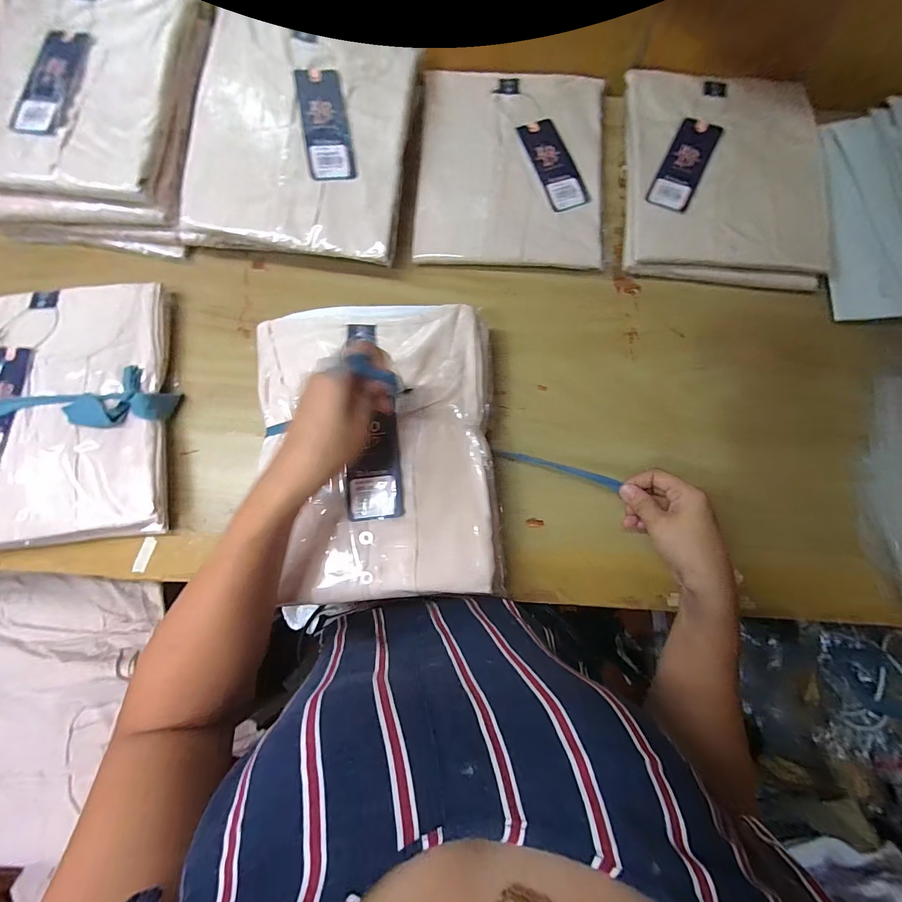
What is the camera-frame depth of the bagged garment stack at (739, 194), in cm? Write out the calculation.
Edges: (726, 78), (726, 285)
Real size across the line of sight: about 23.1 cm
Size in the image = 285 - 78 = 207 px
Focal length: about 400 px
Depth = focal length * real size / size in the image = 400 * 23.1 / 207 = 44.6 cm
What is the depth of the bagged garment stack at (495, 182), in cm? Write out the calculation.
Edges: (507, 75), (507, 266)
Real size across the line of sight: about 22.2 cm
Size in the image = 266 - 75 = 191 px
Depth = focal length * real size / size in the image = 400 * 22.2 / 191 = 46.5 cm
